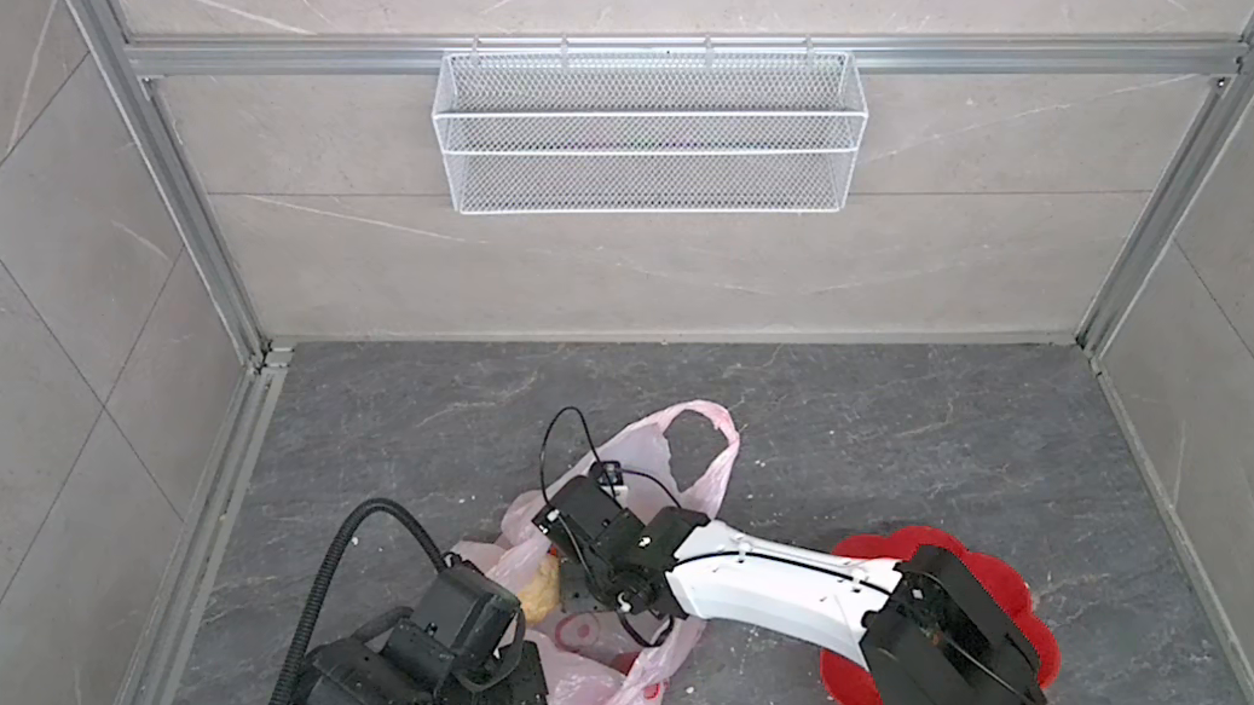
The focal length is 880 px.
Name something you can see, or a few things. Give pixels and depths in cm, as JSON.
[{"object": "red flower-shaped bowl", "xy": [1007, 587], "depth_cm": 95.1}, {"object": "cream fake fruit", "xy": [542, 597], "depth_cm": 91.6}, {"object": "pink plastic bag", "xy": [610, 681], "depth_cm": 82.6}]
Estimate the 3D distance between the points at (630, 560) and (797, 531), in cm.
39.6
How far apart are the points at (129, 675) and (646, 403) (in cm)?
67.9
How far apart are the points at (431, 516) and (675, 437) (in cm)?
31.9
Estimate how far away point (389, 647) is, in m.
0.600
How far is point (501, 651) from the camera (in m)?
0.706
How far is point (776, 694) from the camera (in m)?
0.915
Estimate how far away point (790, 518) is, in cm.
105.5
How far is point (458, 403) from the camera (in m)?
1.165
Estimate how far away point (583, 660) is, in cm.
84.0
